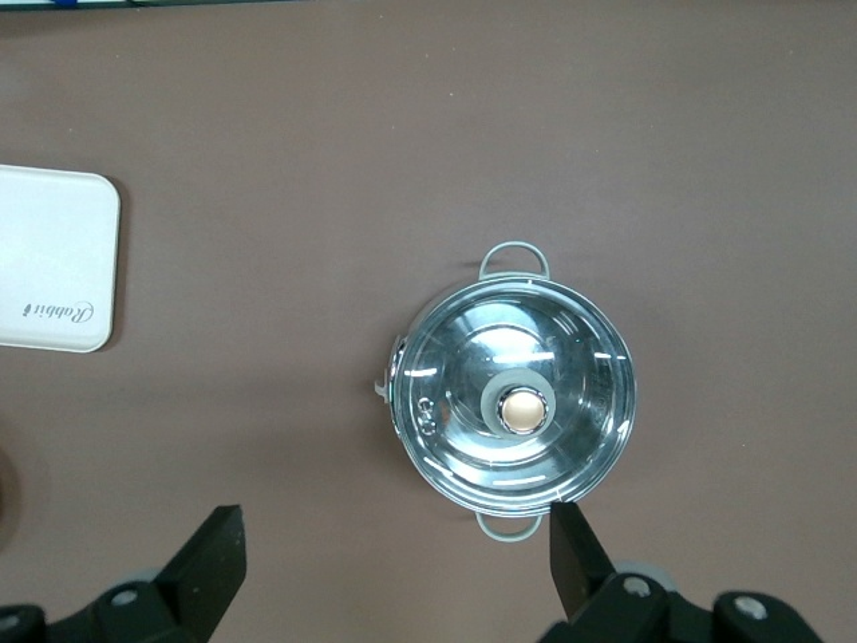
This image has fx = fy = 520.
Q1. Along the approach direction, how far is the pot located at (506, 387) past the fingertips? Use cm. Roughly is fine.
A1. approximately 30 cm

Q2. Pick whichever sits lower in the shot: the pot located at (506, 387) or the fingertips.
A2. the fingertips

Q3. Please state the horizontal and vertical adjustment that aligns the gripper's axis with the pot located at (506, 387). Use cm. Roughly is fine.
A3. 8 cm to the right and 3 cm down

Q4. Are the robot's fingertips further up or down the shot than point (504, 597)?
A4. up

